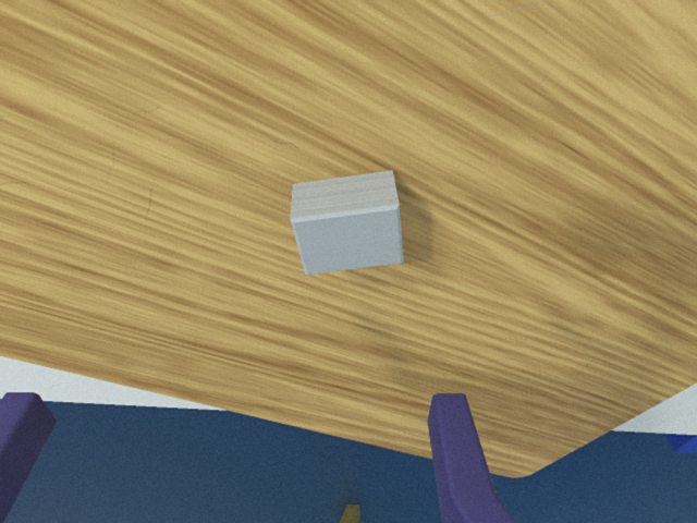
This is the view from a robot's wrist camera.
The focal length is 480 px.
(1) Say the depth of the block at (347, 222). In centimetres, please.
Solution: 21.4 centimeters.
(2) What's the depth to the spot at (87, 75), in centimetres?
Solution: 19.5 centimeters.
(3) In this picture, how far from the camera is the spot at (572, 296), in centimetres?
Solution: 29.9 centimeters.
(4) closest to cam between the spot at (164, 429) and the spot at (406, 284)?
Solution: The spot at (406, 284).
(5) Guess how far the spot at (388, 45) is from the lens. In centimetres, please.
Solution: 19.2 centimeters.
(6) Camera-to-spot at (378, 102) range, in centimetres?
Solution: 20.8 centimeters.
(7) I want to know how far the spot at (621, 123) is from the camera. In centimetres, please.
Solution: 21.9 centimeters.
